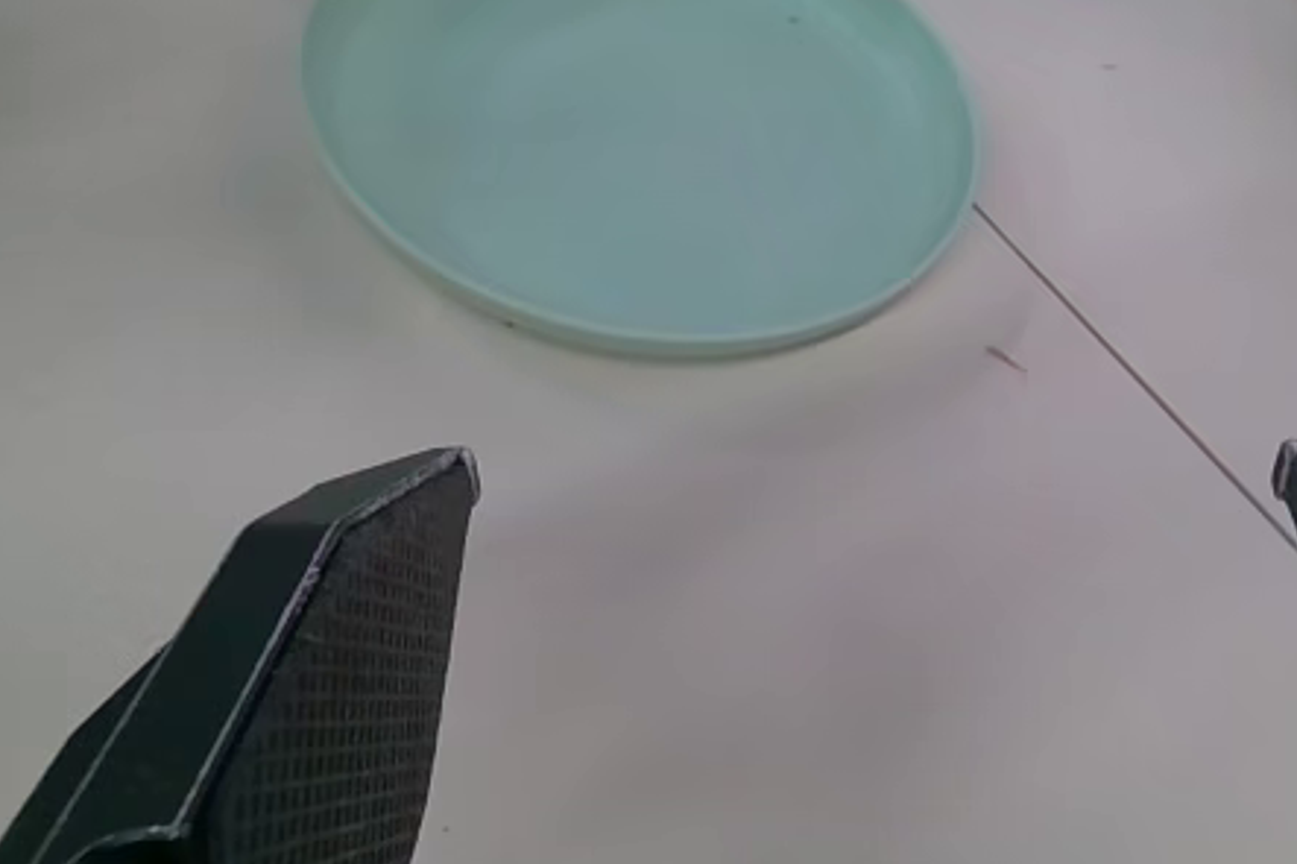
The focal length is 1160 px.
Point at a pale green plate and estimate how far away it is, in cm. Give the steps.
Location: (660, 127)
Endpoints: (314, 115), (970, 115)
Size in the image = 970 - 314 = 656 px
Real size ~ 20.0 cm
Depth = focal length * real size / size in the image = 1160 * 20.0 / 656 = 35.4 cm
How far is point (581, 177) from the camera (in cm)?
33.2
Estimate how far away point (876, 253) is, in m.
0.334
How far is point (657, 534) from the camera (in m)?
0.267
